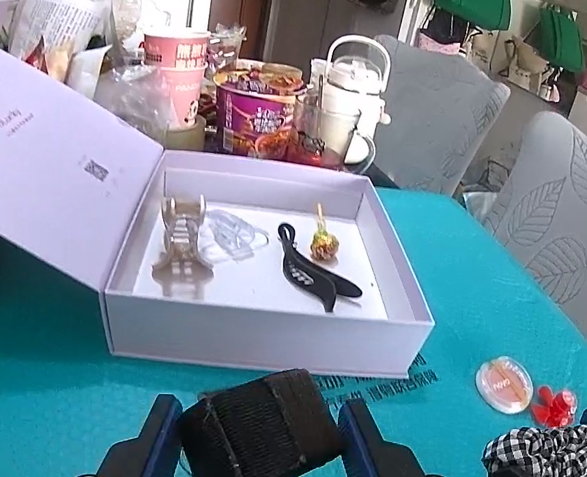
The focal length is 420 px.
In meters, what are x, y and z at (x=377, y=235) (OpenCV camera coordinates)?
(0.082, -0.004, 0.404)

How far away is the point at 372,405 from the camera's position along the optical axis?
0.275 meters

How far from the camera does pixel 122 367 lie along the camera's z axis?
258 mm

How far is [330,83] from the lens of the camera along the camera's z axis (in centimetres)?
59.7

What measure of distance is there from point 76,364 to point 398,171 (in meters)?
0.773

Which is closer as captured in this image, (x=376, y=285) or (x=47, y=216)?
(x=47, y=216)

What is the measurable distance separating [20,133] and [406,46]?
0.941 meters

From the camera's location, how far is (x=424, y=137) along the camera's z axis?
85.1 centimetres

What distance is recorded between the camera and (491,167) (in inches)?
76.56

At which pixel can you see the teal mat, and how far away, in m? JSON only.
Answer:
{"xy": [40, 382], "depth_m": 0.230}

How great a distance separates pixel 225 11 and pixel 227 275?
3.900 metres

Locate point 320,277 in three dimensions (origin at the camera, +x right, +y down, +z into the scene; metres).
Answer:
(0.023, 0.032, 0.348)

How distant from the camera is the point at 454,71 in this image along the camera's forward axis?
0.847 m

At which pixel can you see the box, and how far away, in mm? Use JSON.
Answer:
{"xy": [259, 334], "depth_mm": 265}

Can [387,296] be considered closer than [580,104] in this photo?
Yes

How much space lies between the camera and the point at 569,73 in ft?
6.873

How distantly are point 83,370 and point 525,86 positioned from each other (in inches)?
103.85

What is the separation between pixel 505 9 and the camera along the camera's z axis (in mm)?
1641

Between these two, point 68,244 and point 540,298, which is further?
point 540,298
